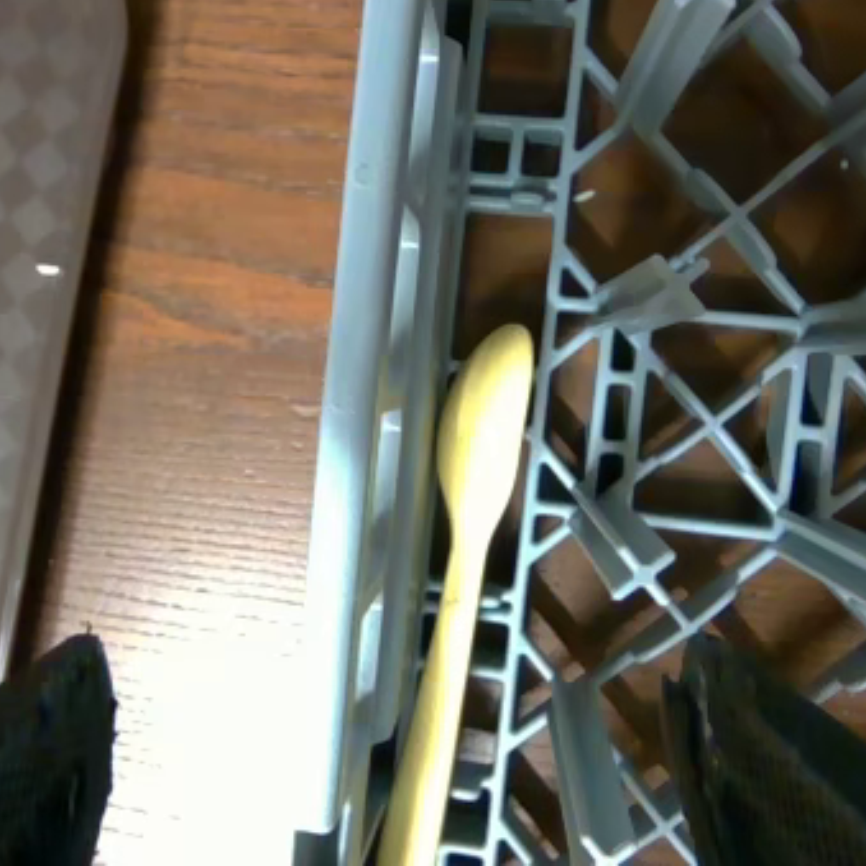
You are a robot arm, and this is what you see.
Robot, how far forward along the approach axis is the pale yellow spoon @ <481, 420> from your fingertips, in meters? roughly 0.12 m
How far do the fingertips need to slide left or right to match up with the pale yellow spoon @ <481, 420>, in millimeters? right: 25 mm
